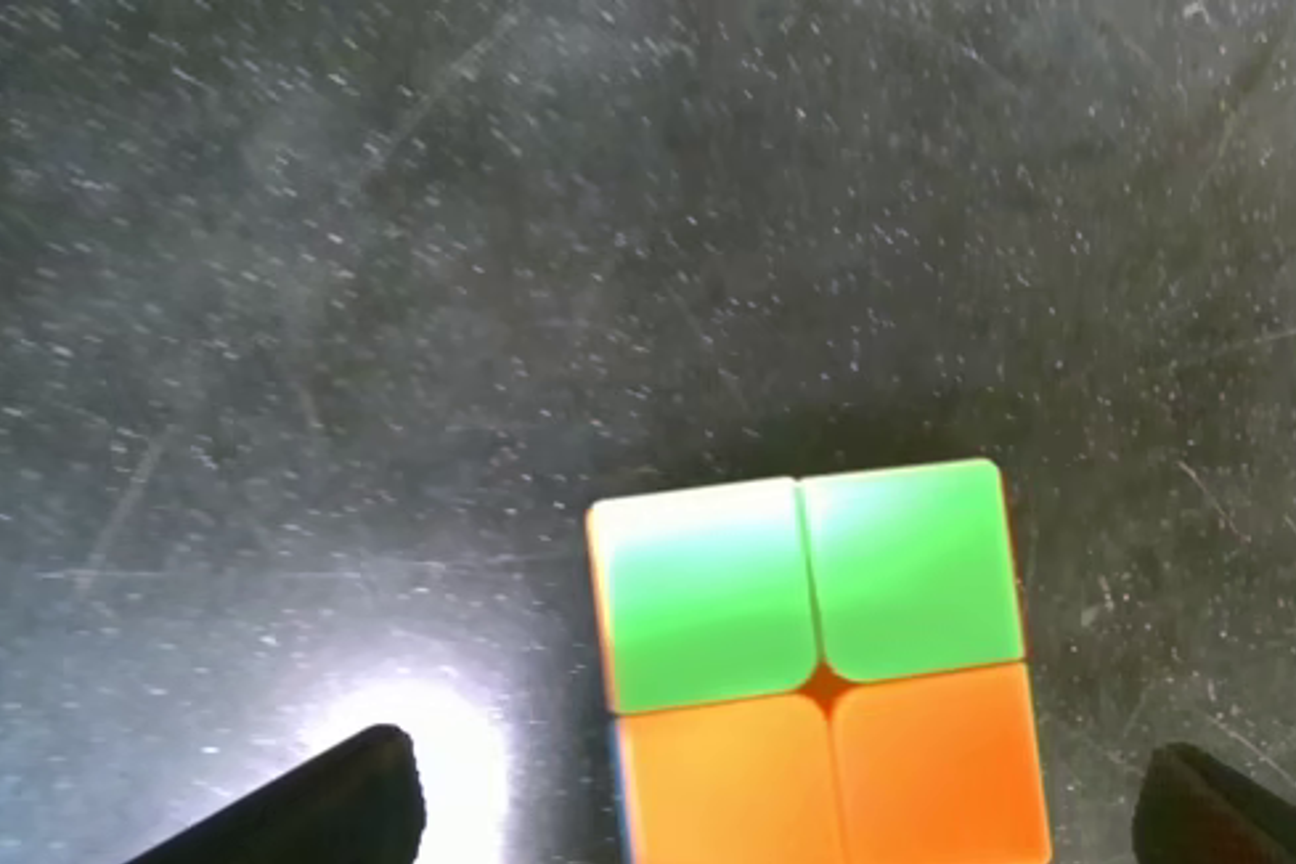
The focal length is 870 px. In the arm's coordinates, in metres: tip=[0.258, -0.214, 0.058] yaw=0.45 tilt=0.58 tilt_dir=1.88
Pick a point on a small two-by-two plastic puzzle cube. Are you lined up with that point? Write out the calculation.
Small two-by-two plastic puzzle cube: at (817, 695)
Where the gripper would land: (781, 748)
Offset right in the image ≈ 0.004 m
Offset up in the image ≈ 0.006 m
Image right, in the arm's axes = (cos(yaw), sin(yaw)) = (cos(0.45), sin(0.45)) = (0.900, 0.435)
Image up, in the arm's axes = (-sin(yaw), cos(yaw)) = (-0.435, 0.900)
Move = offset right × image right + offset up × image up = 0.004 × (0.900, 0.435) + 0.006 × (-0.435, 0.900) = (0.001, 0.007) m
New position = tip + move = (0.258, -0.214) + (0.001, 0.007) = (0.259, -0.207) m
Length of the move = √(0.001² + 0.007²) = 0.007 m
Lined up (within 0.02 m)? 0.007 < 0.02, so yes
